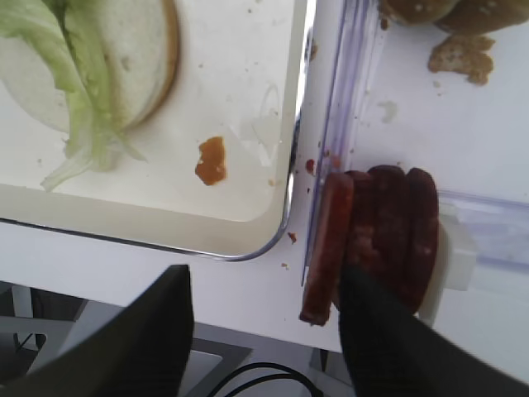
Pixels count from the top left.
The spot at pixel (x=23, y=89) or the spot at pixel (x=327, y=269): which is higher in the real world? spot at pixel (x=327, y=269)
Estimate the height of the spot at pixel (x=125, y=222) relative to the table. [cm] 1.5
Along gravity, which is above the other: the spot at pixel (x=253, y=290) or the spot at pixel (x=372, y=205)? spot at pixel (x=372, y=205)
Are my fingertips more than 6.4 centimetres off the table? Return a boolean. true
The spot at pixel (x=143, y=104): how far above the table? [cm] 1.8
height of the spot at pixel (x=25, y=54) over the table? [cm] 1.7
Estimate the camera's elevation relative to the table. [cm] 19.5
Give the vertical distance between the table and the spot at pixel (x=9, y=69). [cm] 1.6
